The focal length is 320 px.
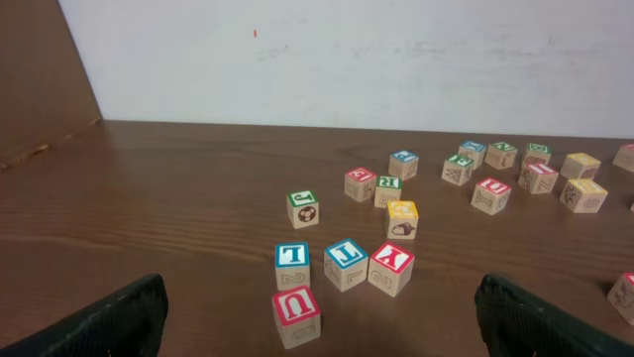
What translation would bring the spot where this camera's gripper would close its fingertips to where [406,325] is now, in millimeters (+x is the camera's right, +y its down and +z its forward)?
(73, 88, 170)

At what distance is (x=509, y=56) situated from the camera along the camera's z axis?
52.6cm

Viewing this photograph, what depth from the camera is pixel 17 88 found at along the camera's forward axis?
514 millimetres

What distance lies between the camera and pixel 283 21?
541 millimetres

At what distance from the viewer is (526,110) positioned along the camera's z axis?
56.6 cm

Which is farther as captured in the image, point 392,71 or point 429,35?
point 392,71

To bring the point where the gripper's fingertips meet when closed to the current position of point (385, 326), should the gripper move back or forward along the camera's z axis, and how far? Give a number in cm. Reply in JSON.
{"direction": "forward", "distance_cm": 16.9}

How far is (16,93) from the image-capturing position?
0.51 m

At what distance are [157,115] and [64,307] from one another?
0.47 meters

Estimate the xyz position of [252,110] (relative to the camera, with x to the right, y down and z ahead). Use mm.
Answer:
(-132, -134, 631)

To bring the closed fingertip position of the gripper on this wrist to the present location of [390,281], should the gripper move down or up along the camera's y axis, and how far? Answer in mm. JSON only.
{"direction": "down", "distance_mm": 56}

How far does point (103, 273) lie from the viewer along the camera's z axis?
1.033 feet

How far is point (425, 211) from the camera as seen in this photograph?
395 mm

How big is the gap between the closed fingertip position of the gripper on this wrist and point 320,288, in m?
0.21

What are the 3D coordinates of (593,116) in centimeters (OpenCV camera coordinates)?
(48.2, -10.9, 55.9)

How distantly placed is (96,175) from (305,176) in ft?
1.03

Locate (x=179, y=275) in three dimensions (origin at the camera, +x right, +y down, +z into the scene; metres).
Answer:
(-0.136, 0.094, 0.312)

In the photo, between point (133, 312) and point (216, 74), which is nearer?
point (133, 312)

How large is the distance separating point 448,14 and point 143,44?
0.54m

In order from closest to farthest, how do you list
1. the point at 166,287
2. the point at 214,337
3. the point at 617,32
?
the point at 214,337 < the point at 166,287 < the point at 617,32

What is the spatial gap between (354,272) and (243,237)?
0.14 meters

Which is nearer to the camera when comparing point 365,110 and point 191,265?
point 191,265

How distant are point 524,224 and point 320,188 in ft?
0.82

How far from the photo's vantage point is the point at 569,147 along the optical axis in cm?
54.0

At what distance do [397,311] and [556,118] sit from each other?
50.9 cm

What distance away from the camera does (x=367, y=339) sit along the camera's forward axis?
0.26 meters

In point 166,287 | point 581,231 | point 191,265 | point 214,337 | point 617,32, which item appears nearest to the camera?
point 214,337
